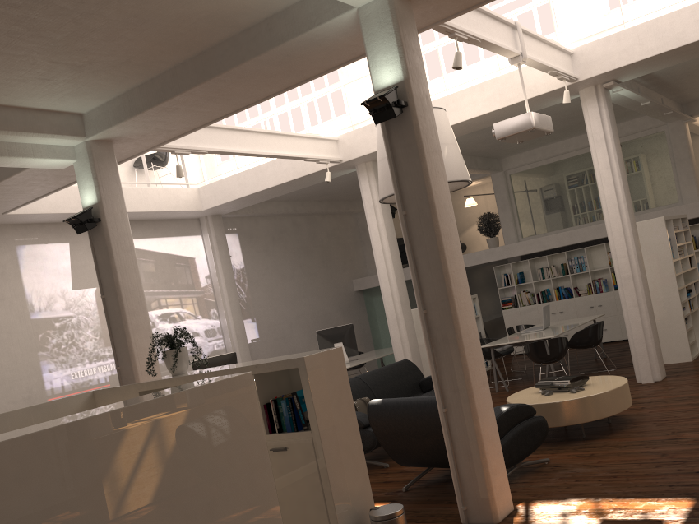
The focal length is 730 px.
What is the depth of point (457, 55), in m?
8.111
